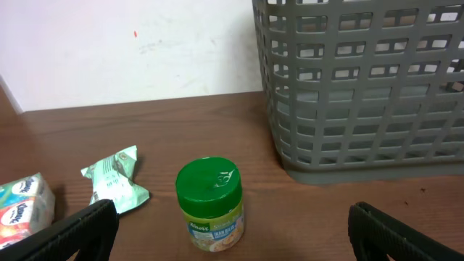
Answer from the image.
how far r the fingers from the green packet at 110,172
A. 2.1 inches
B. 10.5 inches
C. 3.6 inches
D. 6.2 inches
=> B
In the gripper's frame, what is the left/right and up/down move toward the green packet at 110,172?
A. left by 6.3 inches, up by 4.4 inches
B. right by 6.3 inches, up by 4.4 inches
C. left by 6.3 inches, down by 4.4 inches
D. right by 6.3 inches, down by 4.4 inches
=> C
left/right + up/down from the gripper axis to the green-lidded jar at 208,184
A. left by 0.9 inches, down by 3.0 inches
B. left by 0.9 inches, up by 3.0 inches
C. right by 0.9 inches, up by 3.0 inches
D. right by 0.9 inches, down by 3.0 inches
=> A
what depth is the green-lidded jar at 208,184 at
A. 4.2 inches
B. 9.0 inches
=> B
